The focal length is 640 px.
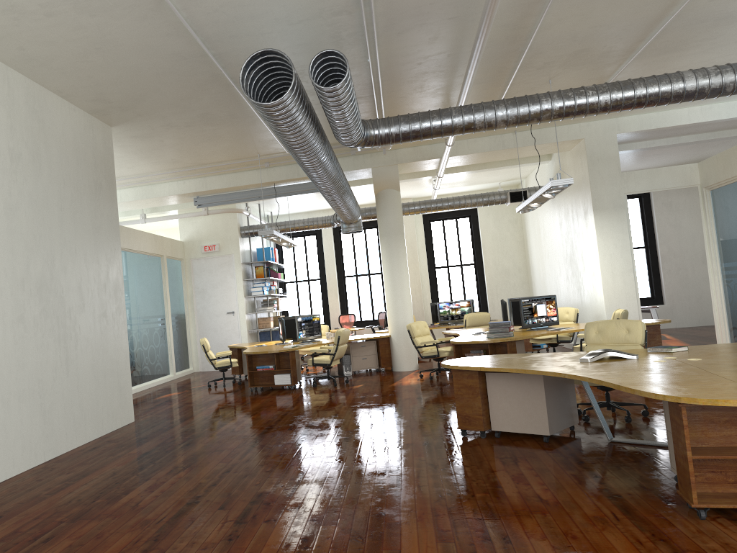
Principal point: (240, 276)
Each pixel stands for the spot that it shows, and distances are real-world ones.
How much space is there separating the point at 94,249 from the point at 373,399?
4.60 meters

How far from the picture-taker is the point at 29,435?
6852 mm

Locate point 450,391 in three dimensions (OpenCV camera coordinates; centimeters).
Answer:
(316, 174, 965)

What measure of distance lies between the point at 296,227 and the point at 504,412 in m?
10.9

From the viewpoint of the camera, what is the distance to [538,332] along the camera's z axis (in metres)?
10.1

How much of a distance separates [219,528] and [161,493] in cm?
115

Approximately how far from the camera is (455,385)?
21.4ft

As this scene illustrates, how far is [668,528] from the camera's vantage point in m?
3.68

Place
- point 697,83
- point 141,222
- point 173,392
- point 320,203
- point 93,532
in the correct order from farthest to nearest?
1. point 320,203
2. point 141,222
3. point 173,392
4. point 697,83
5. point 93,532

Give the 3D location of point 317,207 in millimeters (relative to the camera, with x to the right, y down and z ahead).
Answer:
(2295, -2097, 19267)

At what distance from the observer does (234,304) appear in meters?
16.8

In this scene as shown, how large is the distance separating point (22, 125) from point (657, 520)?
271 inches

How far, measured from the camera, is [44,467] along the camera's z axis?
6.80 meters

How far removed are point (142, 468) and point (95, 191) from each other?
164 inches

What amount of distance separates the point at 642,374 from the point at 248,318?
12621 mm

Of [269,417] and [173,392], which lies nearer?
[269,417]

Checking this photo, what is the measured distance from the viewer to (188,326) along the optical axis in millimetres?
16970

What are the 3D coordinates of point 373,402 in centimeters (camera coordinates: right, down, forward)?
(193, 182, 926)

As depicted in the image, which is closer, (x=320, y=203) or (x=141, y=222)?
(x=141, y=222)

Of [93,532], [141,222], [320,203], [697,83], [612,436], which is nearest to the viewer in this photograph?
[93,532]

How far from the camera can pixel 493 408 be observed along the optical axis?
20.8ft

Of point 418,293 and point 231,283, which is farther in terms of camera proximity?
point 418,293

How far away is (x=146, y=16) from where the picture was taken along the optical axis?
628cm
